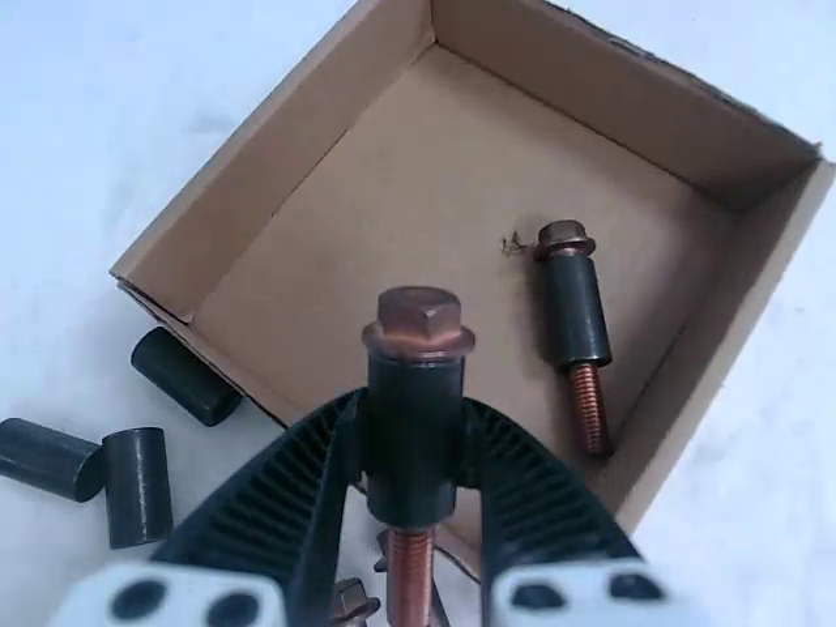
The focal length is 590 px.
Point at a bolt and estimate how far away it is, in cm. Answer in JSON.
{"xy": [572, 281], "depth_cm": 19.5}
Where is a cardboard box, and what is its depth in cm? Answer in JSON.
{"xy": [442, 127], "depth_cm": 23.2}
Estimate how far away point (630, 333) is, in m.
0.205
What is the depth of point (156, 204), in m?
0.228
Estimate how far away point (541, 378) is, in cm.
20.2
